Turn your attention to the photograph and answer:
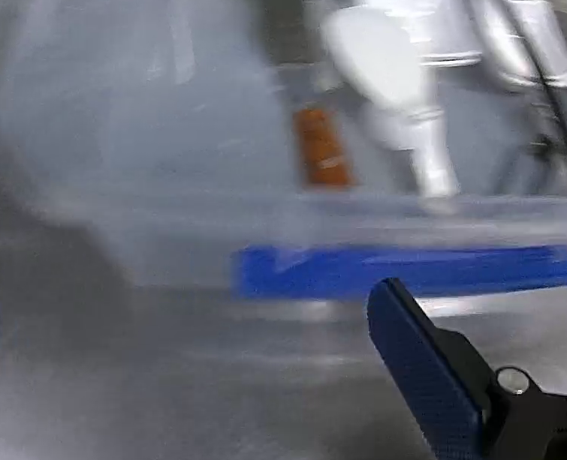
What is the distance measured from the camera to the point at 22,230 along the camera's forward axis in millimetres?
252

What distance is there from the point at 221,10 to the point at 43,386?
0.307 m

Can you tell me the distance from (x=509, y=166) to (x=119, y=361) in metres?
0.292

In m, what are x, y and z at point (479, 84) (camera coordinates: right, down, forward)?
(0.166, -0.111, 0.344)

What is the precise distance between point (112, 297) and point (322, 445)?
0.466 feet

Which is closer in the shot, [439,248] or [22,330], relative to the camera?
[439,248]

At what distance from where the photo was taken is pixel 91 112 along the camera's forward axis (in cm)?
28.6

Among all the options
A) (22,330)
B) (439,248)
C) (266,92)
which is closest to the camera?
(439,248)

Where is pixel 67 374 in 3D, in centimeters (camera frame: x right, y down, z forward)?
(-11.2, 8.1, 22.3)

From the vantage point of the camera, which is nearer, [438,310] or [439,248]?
[439,248]

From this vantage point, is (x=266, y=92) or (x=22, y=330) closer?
(x=22, y=330)

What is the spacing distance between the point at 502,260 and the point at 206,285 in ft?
0.521

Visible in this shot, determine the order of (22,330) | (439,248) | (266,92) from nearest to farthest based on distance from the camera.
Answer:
1. (439,248)
2. (22,330)
3. (266,92)

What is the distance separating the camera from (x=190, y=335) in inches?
9.60

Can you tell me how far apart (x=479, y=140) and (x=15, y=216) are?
32.6cm

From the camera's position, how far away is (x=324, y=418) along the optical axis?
235 mm

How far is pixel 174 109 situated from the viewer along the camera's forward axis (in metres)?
0.298

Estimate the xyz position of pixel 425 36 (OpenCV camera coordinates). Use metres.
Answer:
(0.113, -0.138, 0.315)

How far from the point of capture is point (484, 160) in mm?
313

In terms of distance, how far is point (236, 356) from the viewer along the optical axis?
9.56 inches

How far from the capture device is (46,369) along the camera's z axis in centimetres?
22.1

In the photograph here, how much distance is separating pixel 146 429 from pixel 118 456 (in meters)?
0.021

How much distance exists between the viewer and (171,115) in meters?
0.296
